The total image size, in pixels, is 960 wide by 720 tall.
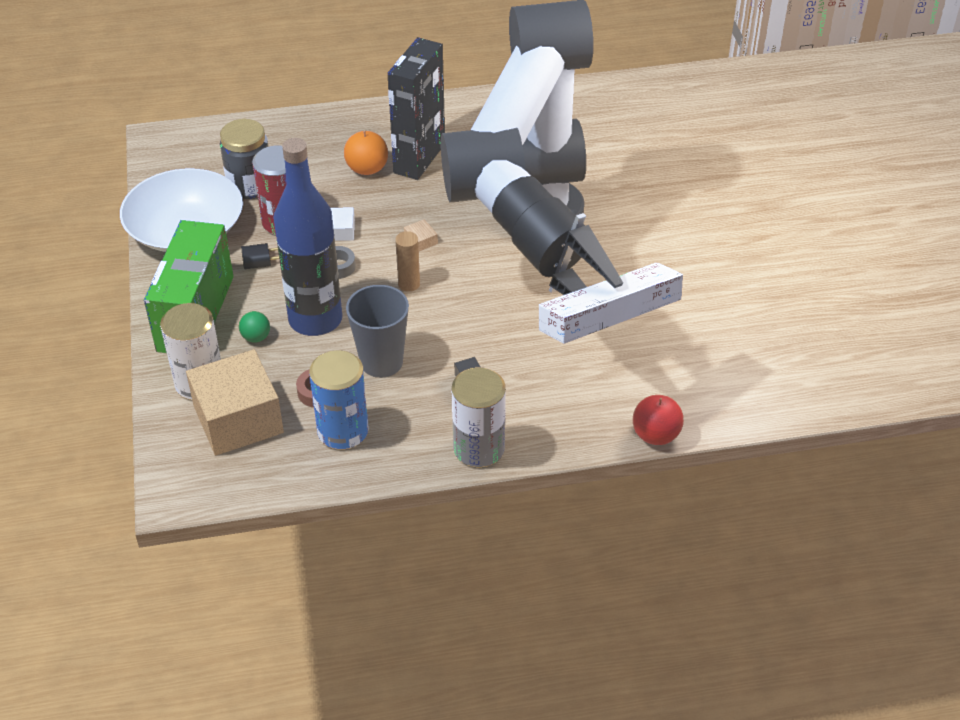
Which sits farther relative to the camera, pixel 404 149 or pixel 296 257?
pixel 404 149

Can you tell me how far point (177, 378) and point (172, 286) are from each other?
0.125m

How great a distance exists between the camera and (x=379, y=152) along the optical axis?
2189mm

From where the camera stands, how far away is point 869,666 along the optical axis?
2401 millimetres

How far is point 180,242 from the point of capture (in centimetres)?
197.2

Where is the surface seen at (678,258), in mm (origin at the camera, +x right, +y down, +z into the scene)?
(288, -147, 2094)

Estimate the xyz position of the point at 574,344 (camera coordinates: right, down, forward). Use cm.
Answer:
(12.9, -2.1, 197.7)

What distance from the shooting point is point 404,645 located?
7.978 feet

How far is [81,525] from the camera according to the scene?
260.6 cm

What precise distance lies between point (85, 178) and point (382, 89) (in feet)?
2.419

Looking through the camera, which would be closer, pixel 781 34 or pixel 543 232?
pixel 543 232

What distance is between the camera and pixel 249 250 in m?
2.076

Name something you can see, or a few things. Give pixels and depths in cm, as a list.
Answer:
- can [339,399]: 177.5 cm

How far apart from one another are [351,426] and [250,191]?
1.709 ft

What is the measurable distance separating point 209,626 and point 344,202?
0.787m

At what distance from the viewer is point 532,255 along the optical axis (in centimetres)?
178.2

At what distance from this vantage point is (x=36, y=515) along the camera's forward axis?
262.2cm
